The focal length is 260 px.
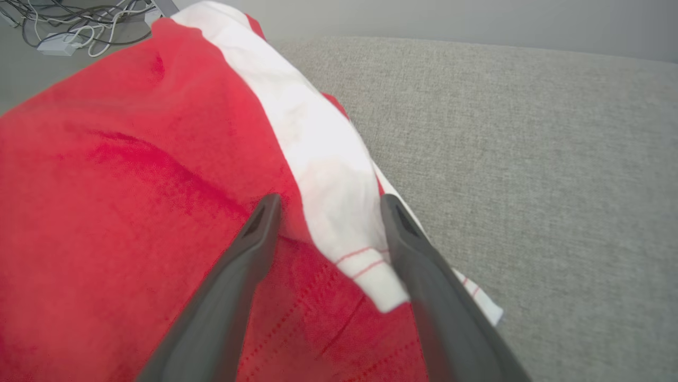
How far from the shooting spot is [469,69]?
17.2 cm

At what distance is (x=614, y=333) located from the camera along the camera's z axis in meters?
0.096

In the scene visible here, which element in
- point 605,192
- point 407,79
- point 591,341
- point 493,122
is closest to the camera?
point 591,341

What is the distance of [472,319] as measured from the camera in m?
0.059

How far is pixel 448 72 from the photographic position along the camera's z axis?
6.86 inches

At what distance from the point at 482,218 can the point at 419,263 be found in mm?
72

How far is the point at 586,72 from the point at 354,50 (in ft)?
0.514

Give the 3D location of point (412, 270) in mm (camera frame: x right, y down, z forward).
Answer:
(21, 25, 74)

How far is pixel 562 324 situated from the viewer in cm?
10.2

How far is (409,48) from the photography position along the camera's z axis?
0.641 feet

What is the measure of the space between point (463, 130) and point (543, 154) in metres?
0.042

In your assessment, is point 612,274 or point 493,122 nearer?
point 612,274

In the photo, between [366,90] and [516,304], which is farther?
[366,90]

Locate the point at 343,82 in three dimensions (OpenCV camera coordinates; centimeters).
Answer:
(0.4, -7.3, 18.9)

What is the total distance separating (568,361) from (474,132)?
0.369ft

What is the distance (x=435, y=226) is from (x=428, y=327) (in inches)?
2.88

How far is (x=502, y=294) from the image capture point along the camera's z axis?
111 mm

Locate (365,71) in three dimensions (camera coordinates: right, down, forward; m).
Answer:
(0.020, -0.081, 0.190)

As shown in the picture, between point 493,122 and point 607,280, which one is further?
point 493,122

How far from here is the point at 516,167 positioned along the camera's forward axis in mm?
134

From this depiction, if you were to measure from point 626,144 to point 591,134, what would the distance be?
0.66 inches

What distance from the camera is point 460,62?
17.7 centimetres

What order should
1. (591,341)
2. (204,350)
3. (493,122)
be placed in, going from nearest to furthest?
(204,350) → (591,341) → (493,122)
